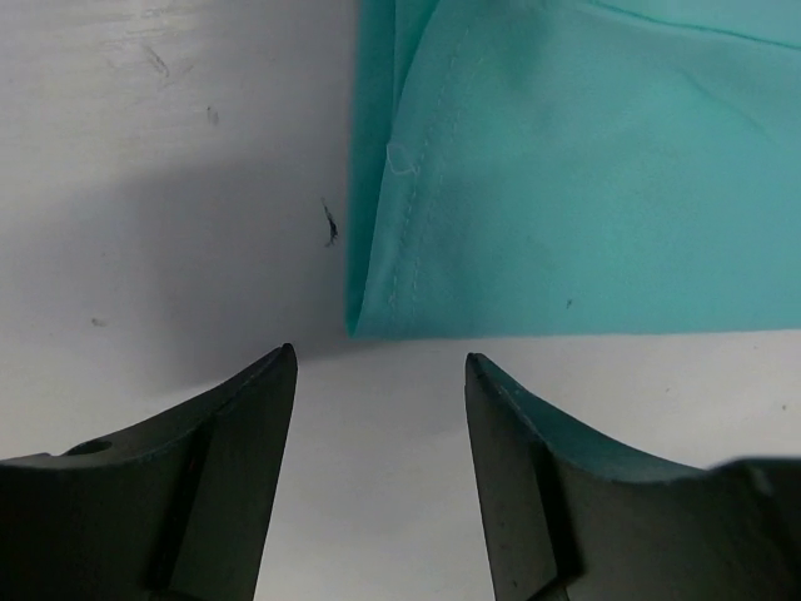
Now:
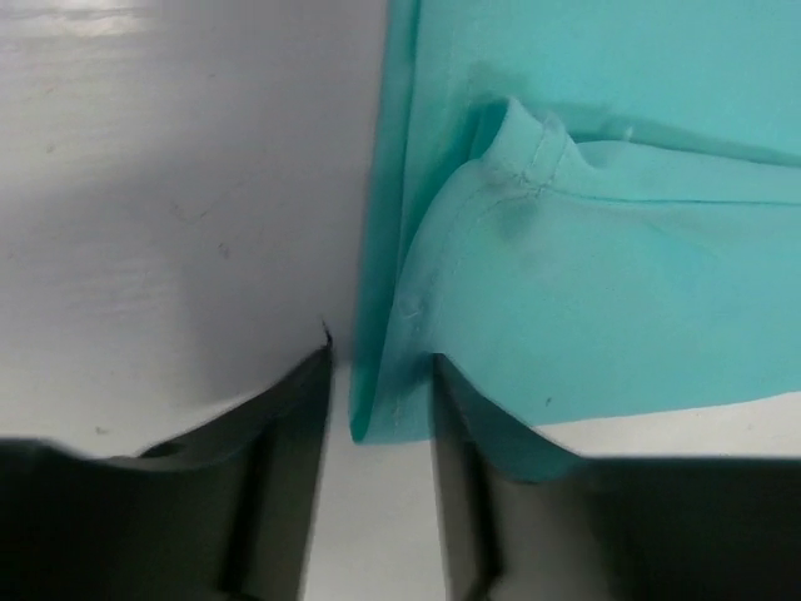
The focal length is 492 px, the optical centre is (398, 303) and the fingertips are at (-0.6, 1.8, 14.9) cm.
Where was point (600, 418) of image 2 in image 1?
[631, 335]
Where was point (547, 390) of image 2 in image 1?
[567, 290]
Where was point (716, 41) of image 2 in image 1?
out of view
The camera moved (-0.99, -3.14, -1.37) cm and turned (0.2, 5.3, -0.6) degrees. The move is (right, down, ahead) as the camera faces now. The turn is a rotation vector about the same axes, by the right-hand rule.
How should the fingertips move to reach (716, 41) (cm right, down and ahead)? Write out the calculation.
In image 1: out of view, so can't triangulate
Estimated depth ≈ 13.8 cm
Right of the camera ≈ 9.1 cm
Down from the camera ≈ -7.5 cm
From the fingertips = (right, down, depth) - fingertips = (9.1, -7.5, 13.8) - (-0.6, 1.8, 14.9) = (9.7, -9.3, -1.1) cm
If I closed now, would that point be between the fingertips? no
